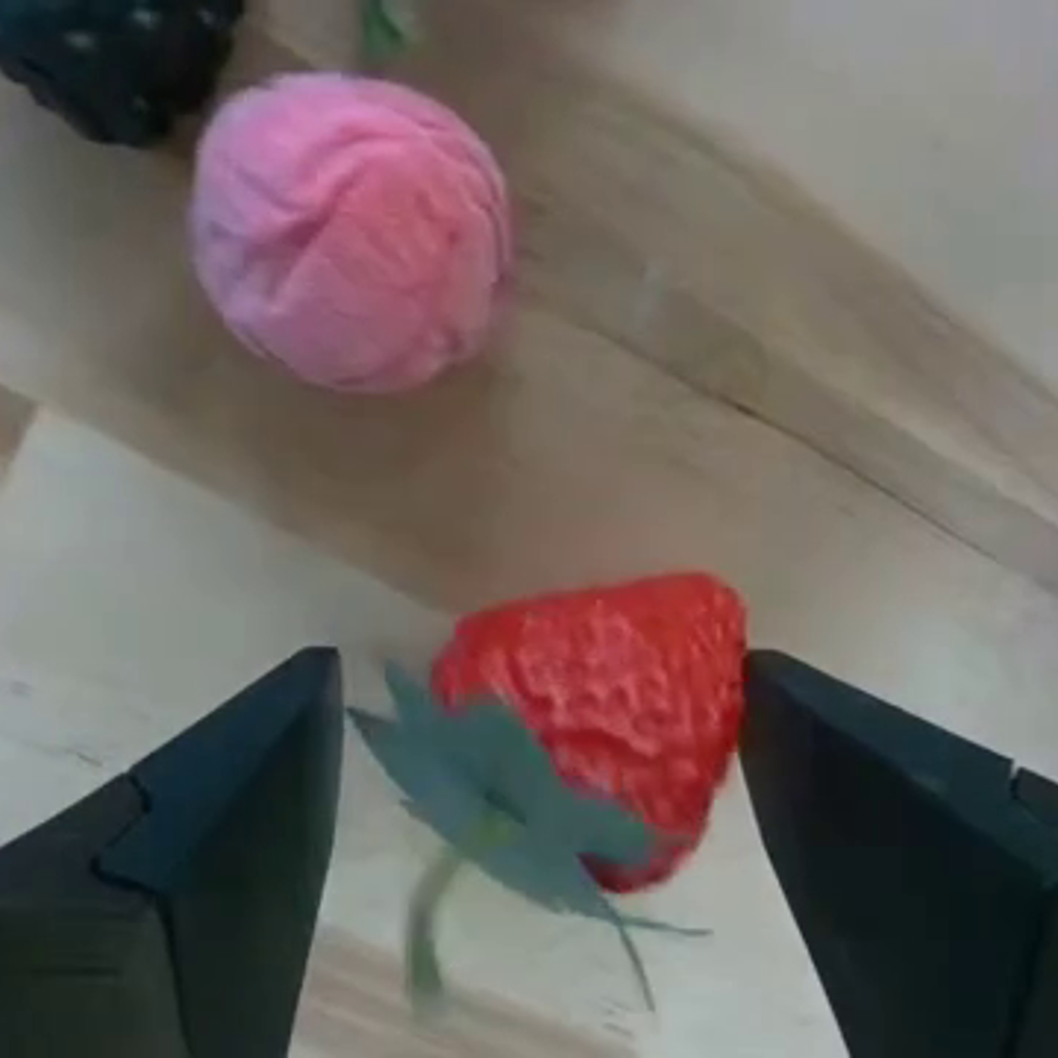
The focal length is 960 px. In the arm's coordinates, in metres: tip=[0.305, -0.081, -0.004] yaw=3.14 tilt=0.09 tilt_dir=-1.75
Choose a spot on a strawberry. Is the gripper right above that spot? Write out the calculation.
Strawberry: at (601, 721)
Spot straight below the gripper: (572, 694)
Gap right in the image ≈ 0.002 m
Gap up in the image ≈ 0.002 m
Image right, in the arm's axes = (cos(yaw), sin(yaw)) = (cos(3.14), sin(3.14)) = (-1.000, 0.002)
Image up, in the arm's axes = (-sin(yaw), cos(yaw)) = (-0.002, -1.000)
Move = gap right × image right + gap up × image up = 0.002 × (-1.000, 0.002) + 0.002 × (-0.002, -1.000) = (-0.002, -0.002) m
Goal = tip + move = (0.305, -0.081) + (-0.002, -0.002) = (0.303, -0.083) m
Distance to move = √((-0.002)² + (-0.002)²) = 0.003 m
Lined up (within 0.02 m)? 0.003 < 0.02, so yes
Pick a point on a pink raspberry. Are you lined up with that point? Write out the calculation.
Pink raspberry: at (348, 227)
Spot straight below the gripper: (572, 694)
Gap right in the image ≈ -0.020 m
Gap up in the image ≈ 0.049 m
Image right, in the arm's axes = (cos(yaw), sin(yaw)) = (cos(3.14), sin(3.14)) = (-1.000, 0.002)
Image up, in the arm's axes = (-sin(yaw), cos(yaw)) = (-0.002, -1.000)
Move = gap right × image right + gap up × image up = -0.020 × (-1.000, 0.002) + 0.049 × (-0.002, -1.000) = (0.020, -0.049) m
Goal = tip + move = (0.305, -0.081) + (0.020, -0.049) = (0.325, -0.130) m
Distance to move = √(0.020² + (-0.049)²) = 0.053 m
Lined up (within 0.02 m)? 0.053 ≥ 0.02, so no
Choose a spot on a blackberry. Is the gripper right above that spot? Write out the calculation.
Blackberry: at (98, 45)
Spot straight below the gripper: (572, 694)
Gap right in the image ≈ -0.041 m
Gap up in the image ≈ 0.064 m
Image right, in the arm's axes = (cos(yaw), sin(yaw)) = (cos(3.14), sin(3.14)) = (-1.000, 0.002)
Image up, in the arm's axes = (-sin(yaw), cos(yaw)) = (-0.002, -1.000)
Move = gap right × image right + gap up × image up = -0.041 × (-1.000, 0.002) + 0.064 × (-0.002, -1.000) = (0.041, -0.064) m
Goal = tip + move = (0.305, -0.081) + (0.041, -0.064) = (0.346, -0.145) m
Distance to move = √(0.041² + (-0.064)²) = 0.076 m
Lined up (within 0.02 m)? 0.076 ≥ 0.02, so no
